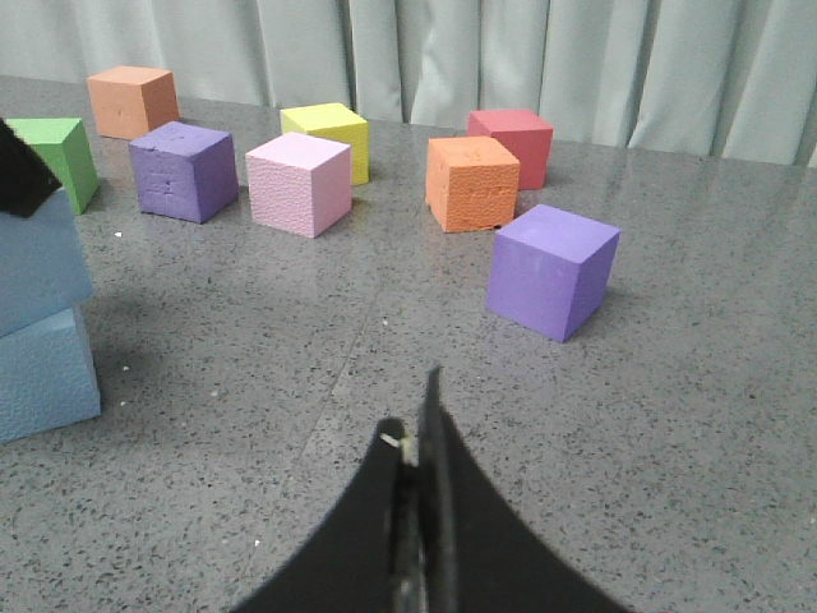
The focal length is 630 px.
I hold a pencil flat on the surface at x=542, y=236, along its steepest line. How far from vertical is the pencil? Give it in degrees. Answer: ~89 deg
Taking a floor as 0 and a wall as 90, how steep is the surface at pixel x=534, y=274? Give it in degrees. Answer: ~89 deg
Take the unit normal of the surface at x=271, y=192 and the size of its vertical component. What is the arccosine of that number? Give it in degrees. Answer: ~89 deg
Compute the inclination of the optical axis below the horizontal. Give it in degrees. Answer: ~35 deg
